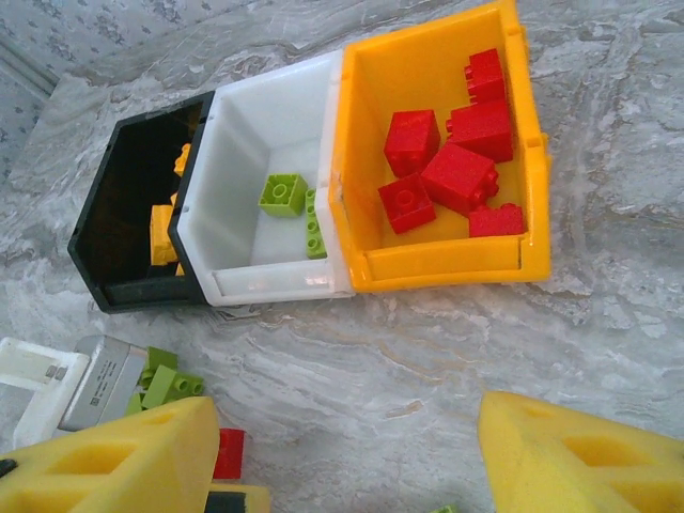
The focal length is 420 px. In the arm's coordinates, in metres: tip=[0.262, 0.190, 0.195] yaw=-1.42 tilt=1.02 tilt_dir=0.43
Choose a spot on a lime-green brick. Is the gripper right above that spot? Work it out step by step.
Lime-green brick: at (283, 192)
Going straight down, the gripper lands at: (477, 459)
Offset right in the image ≈ -0.121 m
Offset up in the image ≈ 0.208 m
Image right, in the arm's axes = (cos(yaw), sin(yaw)) = (cos(-1.42), sin(-1.42)) = (0.150, -0.989)
Image up, in the arm's axes = (-sin(yaw), cos(yaw)) = (0.989, 0.150)
Move = offset right × image right + offset up × image up = -0.121 × (0.150, -0.989) + 0.208 × (0.989, 0.150) = (0.188, 0.151) m
New position = tip + move = (0.262, 0.190) + (0.188, 0.151) = (0.450, 0.341) m
Distance to move = √(0.188² + 0.151²) = 0.241 m
Lined up (within 0.02 m)? 0.241 ≥ 0.02, so no
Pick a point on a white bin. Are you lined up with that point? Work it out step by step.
White bin: at (269, 125)
Going straight down, the gripper lands at: (477, 459)
Offset right in the image ≈ -0.132 m
Offset up in the image ≈ 0.278 m
Image right, in the arm's axes = (cos(yaw), sin(yaw)) = (cos(-1.42), sin(-1.42)) = (0.150, -0.989)
Image up, in the arm's axes = (-sin(yaw), cos(yaw)) = (0.989, 0.150)
Move = offset right × image right + offset up × image up = -0.132 × (0.150, -0.989) + 0.278 × (0.989, 0.150) = (0.255, 0.172) m
New position = tip + move = (0.262, 0.190) + (0.255, 0.172) = (0.517, 0.362) m
Distance to move = √(0.255² + 0.172²) = 0.308 m
Lined up (within 0.02 m)? 0.308 ≥ 0.02, so no
